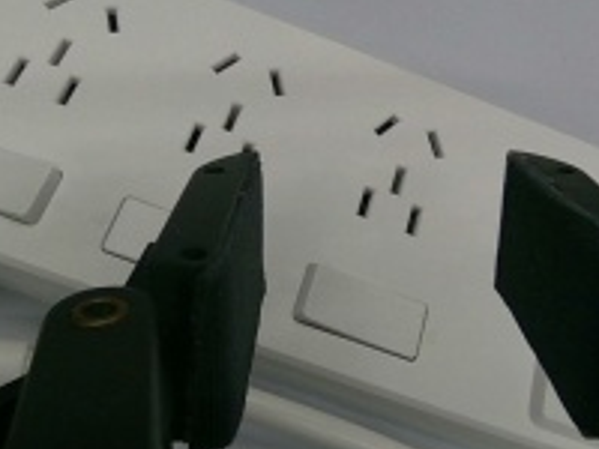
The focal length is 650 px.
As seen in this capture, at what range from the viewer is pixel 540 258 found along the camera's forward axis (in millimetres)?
94

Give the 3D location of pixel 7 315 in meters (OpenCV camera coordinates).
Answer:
(-0.069, 0.021, 0.159)

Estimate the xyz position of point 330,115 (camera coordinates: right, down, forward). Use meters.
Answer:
(0.008, -0.028, 0.166)

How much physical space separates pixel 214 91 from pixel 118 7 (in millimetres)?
34

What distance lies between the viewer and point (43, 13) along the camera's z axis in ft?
0.531

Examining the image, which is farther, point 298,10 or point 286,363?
point 298,10

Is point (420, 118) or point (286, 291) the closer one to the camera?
point (286, 291)

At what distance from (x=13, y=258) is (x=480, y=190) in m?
0.111

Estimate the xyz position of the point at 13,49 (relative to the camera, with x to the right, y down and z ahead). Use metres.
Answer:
(-0.068, -0.042, 0.157)

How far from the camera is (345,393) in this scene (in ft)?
0.482

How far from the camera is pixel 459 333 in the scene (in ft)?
0.494

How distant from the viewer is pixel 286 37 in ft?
0.565

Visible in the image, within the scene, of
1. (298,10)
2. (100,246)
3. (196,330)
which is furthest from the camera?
(298,10)

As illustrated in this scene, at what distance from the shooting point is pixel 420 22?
0.214m

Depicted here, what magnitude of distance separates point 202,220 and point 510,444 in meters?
0.099

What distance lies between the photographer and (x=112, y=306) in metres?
0.076

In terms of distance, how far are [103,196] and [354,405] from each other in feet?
0.243

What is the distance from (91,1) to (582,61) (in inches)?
6.39

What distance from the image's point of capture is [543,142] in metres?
0.175

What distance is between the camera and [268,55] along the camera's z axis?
0.169 m

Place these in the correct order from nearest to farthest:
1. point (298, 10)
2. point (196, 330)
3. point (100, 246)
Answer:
point (196, 330) < point (100, 246) < point (298, 10)

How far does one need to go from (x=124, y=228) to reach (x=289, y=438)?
6.4 centimetres

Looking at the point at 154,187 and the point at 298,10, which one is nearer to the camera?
the point at 154,187
